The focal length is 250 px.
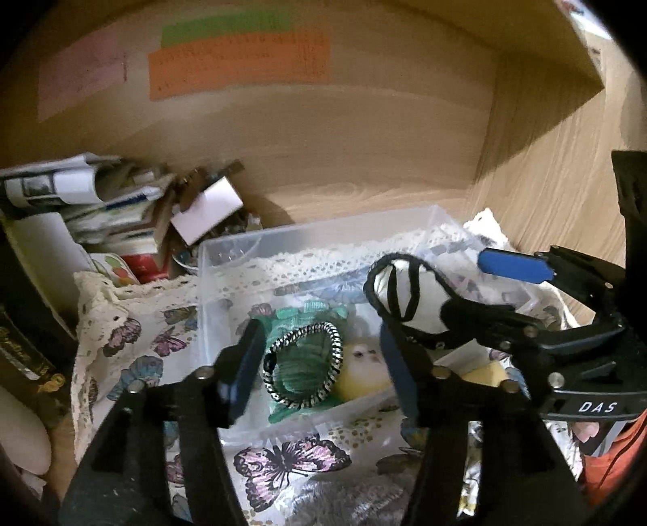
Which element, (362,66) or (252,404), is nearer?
(252,404)

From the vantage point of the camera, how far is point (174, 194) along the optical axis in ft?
0.736

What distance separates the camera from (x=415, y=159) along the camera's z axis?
351mm

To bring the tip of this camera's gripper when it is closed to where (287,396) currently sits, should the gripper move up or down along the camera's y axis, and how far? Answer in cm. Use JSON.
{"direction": "down", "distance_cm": 5.2}

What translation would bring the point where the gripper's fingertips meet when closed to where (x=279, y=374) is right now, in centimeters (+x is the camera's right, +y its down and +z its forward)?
(-2.9, 4.0, 2.2)

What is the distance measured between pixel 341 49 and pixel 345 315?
29.7 cm

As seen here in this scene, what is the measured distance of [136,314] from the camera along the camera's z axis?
0.195 meters

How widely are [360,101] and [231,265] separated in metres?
0.251

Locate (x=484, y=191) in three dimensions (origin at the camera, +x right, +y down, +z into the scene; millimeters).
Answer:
(313, -136, 396)

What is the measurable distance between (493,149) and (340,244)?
1.175ft

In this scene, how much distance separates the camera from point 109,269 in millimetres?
164

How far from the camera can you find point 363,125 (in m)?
0.292

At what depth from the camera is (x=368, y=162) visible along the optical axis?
332 mm

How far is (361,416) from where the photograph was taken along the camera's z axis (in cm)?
15.7

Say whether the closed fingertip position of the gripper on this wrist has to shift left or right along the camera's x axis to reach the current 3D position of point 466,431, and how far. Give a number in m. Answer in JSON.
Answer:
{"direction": "right", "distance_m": 0.041}

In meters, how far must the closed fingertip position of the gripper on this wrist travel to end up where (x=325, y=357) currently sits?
0.046

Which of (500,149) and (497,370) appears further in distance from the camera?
(500,149)

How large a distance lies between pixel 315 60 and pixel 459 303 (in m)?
0.284

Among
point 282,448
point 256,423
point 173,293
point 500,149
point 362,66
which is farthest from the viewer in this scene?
point 500,149

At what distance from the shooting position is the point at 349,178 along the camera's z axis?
0.338 m

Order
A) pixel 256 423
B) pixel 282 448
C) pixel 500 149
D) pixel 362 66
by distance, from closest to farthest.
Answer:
pixel 282 448 → pixel 256 423 → pixel 362 66 → pixel 500 149

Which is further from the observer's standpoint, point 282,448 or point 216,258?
point 216,258

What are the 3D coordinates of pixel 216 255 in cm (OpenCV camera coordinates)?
(-9.5, -0.5, 20.8)

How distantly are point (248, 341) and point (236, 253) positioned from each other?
0.141 meters

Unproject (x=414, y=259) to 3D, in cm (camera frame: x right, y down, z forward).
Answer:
(9.7, -0.2, 25.2)

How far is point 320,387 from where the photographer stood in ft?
0.489

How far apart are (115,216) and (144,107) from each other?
0.142 metres
